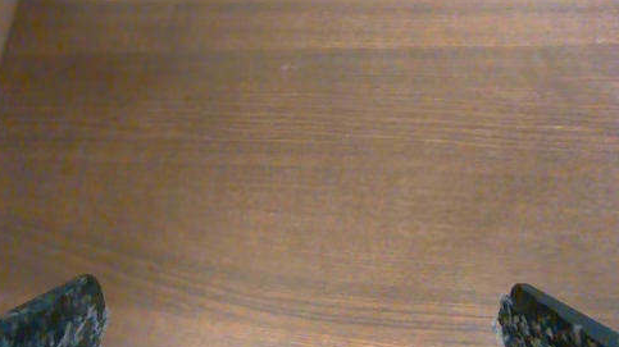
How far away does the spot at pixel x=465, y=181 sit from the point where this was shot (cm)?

37.9

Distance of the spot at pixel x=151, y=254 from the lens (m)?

0.421

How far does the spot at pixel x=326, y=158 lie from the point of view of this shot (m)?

0.411

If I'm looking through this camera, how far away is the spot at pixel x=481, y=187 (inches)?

14.8

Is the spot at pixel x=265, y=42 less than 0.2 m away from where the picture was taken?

No

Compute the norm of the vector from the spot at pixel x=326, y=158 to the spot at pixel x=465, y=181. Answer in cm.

13.2

